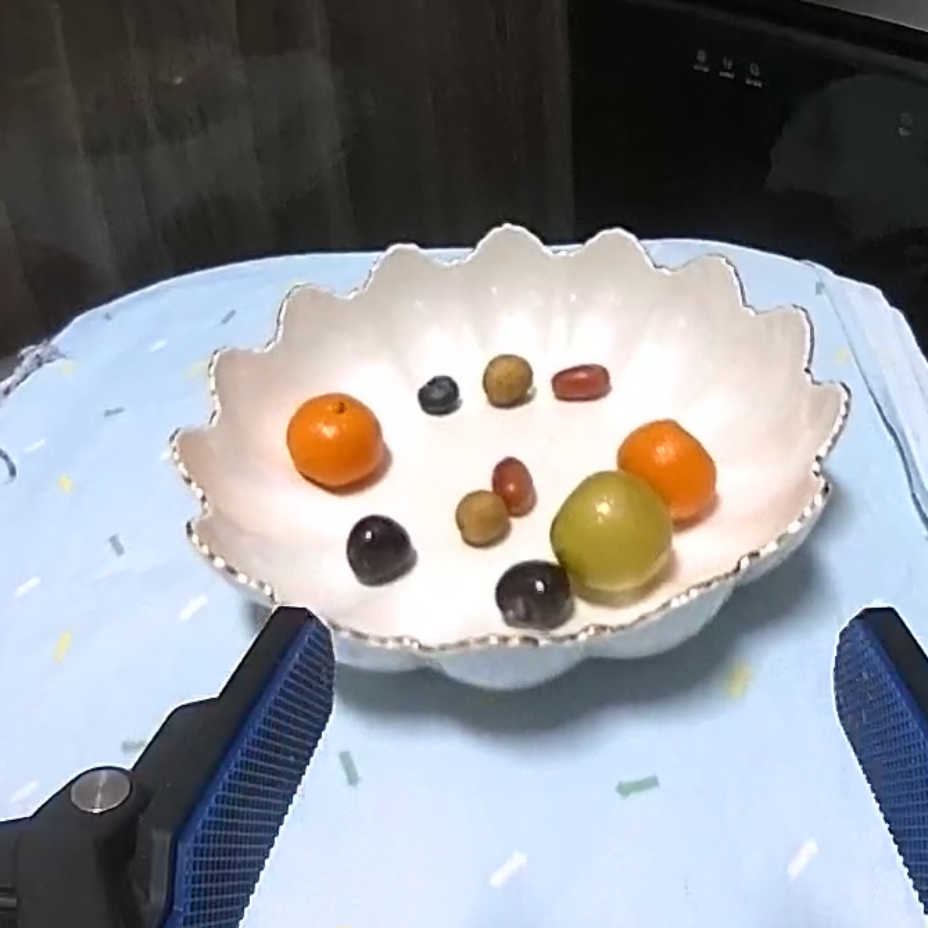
Of the white scalloped bowl and the green fruit at column 613, row 527, the one nearer the lens is the green fruit.
Side to side, the width of the green fruit at column 613, row 527 is about 1.8 in.
